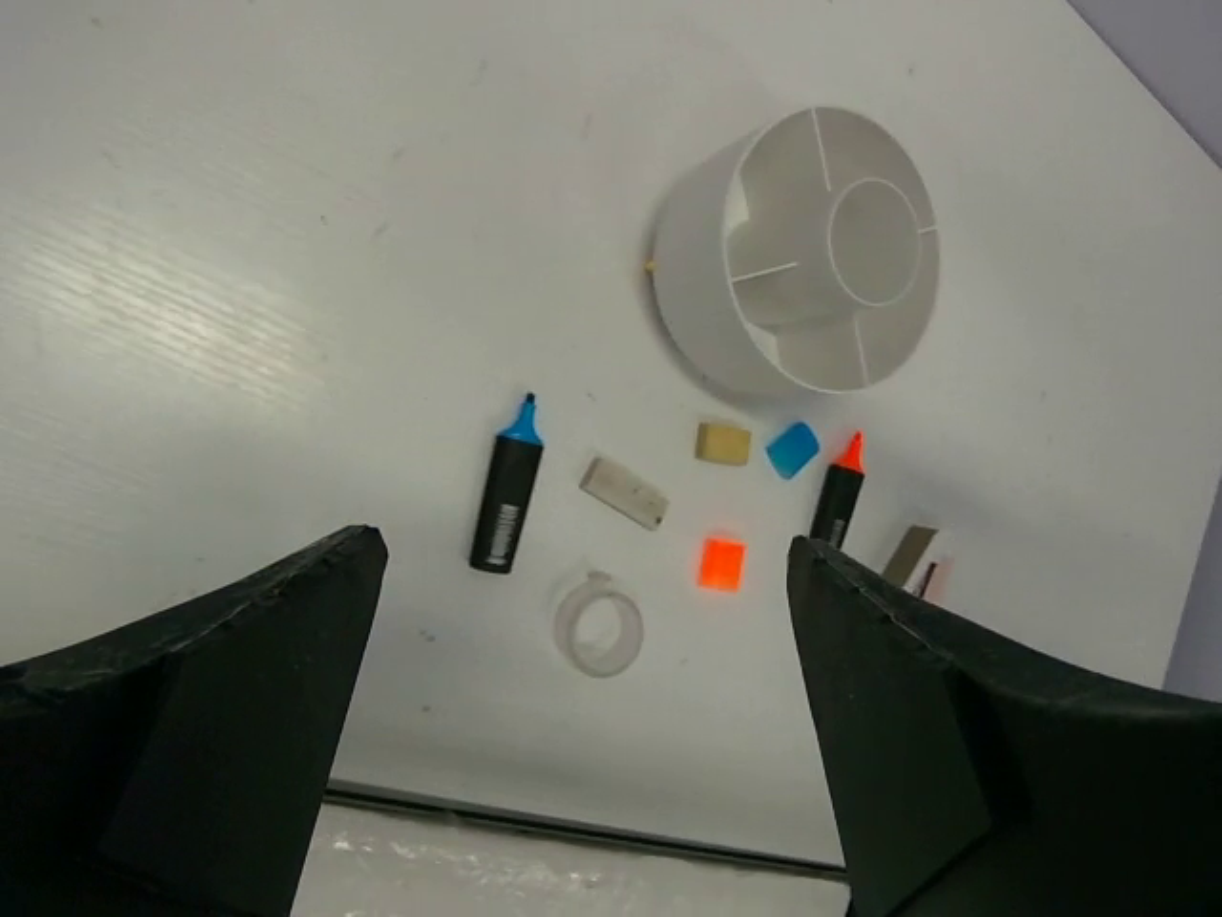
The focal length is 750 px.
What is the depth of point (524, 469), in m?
0.406
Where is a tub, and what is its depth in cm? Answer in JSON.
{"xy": [802, 249], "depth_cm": 36.7}
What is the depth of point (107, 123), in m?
0.327
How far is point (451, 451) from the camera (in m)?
0.402
